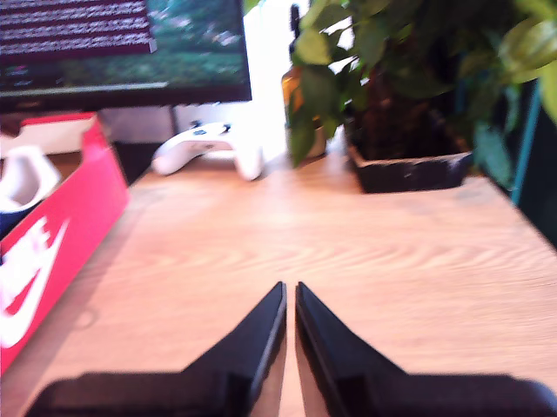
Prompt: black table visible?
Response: no

Prompt: Point to any shoebox wall.
Response: 52,252

Prompt: Check whether the distance from the camera to the point at 35,82 exceeds 600 mm.
Response: no

Prompt: So how far away from us is the white game controller in this picture? Roughly is fine. Use a full sentence.
Response: The camera is separated from the white game controller by 534 mm.

Prompt: i need the depth for the potted plant at 409,166
Roughly is fine. Use a full sentence.
Response: The distance between the camera and the potted plant at 409,166 comes out to 431 mm.

